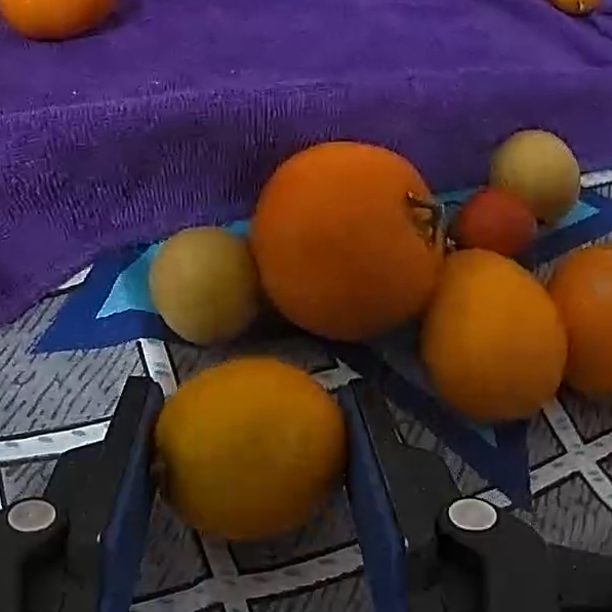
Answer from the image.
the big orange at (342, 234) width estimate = 38 mm
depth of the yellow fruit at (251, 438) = 98 mm
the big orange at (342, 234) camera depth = 119 mm
